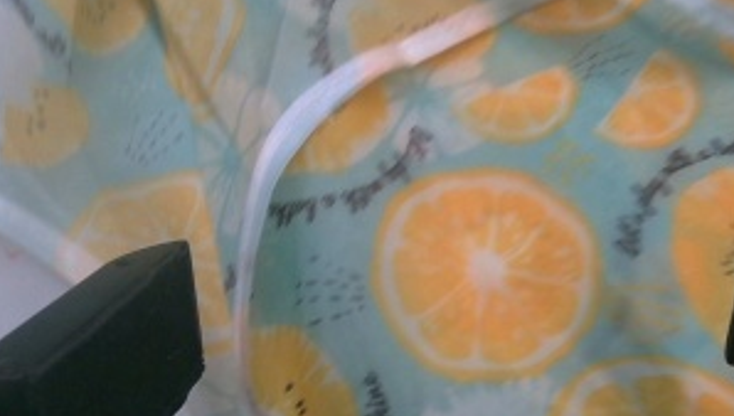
- Point x=80, y=109 vs point x=552, y=205: is the first one farther from the camera?
- Yes.
- How far off is the orange-print bag at x=481, y=264 from whoever took this picture, in centimeters?
- 12.0 cm.
- how about point x=609, y=72, is it farther than 30 cm from the camera
- No.
- So how far away from us is point x=619, y=264 in this picture, in centimeters?
- 11.8 cm.
- Could you work out the distance between the orange-print bag at x=481, y=264 and point x=552, y=205, in centimeters?
- 2.3 cm.
